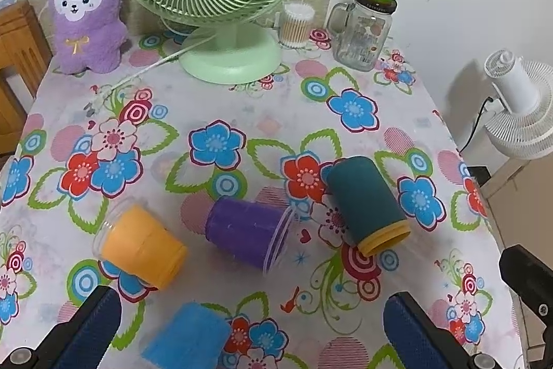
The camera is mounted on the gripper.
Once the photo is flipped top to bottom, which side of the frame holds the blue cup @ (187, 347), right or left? Left
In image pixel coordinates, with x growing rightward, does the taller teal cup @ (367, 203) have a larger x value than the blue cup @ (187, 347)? Yes
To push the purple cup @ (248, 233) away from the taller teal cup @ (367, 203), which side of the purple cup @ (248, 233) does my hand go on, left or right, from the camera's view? Right
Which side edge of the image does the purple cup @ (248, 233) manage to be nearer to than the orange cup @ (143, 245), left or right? Right
